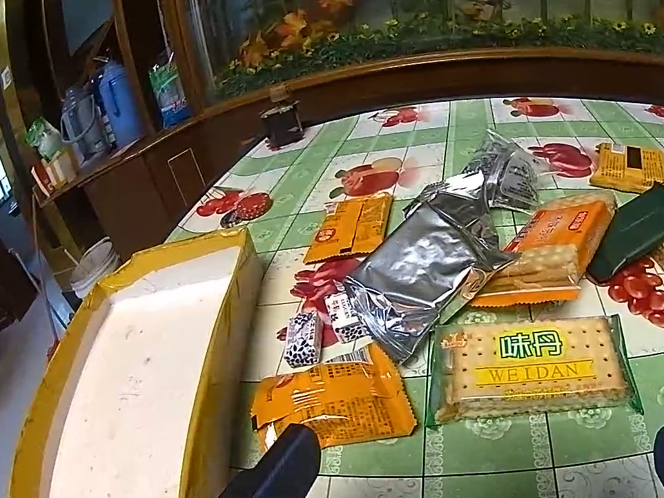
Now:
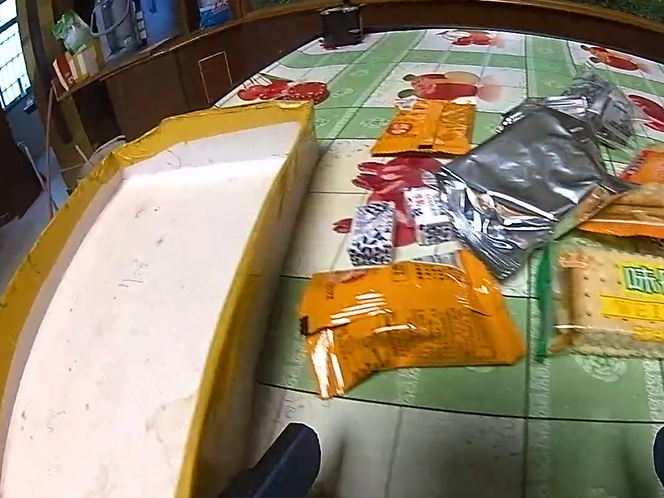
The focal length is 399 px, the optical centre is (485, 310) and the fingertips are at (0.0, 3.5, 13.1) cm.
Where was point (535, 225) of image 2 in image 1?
[422, 315]
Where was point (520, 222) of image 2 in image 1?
[411, 314]
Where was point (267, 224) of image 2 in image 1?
[219, 341]
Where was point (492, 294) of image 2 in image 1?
[394, 379]
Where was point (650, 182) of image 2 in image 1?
[530, 249]
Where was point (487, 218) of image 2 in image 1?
[387, 314]
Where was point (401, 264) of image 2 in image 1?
[317, 367]
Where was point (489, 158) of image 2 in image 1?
[381, 262]
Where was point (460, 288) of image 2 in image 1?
[366, 379]
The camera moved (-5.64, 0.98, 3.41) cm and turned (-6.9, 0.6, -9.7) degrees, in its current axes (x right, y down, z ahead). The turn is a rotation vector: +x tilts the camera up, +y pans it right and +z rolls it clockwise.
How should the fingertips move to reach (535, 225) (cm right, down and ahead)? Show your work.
In image 1: (422, 315)
Lens distortion: small
With the camera's turn undone = (422, 315) rotated by (6.9, -0.6, 9.7) degrees = (421, 256)
Disparity in x = 421 - 535 = -114 px
Pixels from centre = 421 - 485 = -64 px
Depth = (focal length · move right - pixels from centre · move ahead) / disparity = (399 · (-5.64) - (-64) · 3.41) / (-114) = (-2250.36 - (-218.24)) / (-114) = -2032.12 / (-114) = 17.8 cm
Right of the camera = (x - centre x) · depth / focal length = (535 - 485) · 17.8 / 399 = 2.2 cm
Down from the camera = (y - centre y) · depth / focal length = (225 - 310) · 17.8 / 399 = -3.8 cm
Offset = (right, down, depth) - fingertips = (2.2, -3.8, 17.8) - (0.0, 3.5, 13.1) = (2.2, -7.3, 4.7) cm
Would the fingertips close on that exact spot? no
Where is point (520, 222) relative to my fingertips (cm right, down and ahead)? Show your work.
In image 1: (411, 314)
Lens distortion: small
With the camera's turn undone = (411, 314) rotated by (6.9, -0.6, 9.7) degrees = (411, 253)
Disparity in x = 411 - 520 = -109 px
Pixels from centre = 411 - 485 = -74 px
Depth = (focal length · move right - pixels from centre · move ahead) / disparity = (399 · (-5.64) - (-74) · 3.41) / (-109) = (-2250.36 - (-252.34)) / (-109) = -1998.02 / (-109) = 18.3 cm
Right of the camera = (x - centre x) · depth / focal length = (520 - 485) · 18.3 / 399 = 1.6 cm
Down from the camera = (y - centre y) · depth / focal length = (222 - 310) · 18.3 / 399 = -4.0 cm
Offset = (right, down, depth) - fingertips = (1.6, -4.0, 18.3) - (0.0, 3.5, 13.1) = (1.6, -7.5, 5.2) cm
Would the fingertips close on that exact spot? no
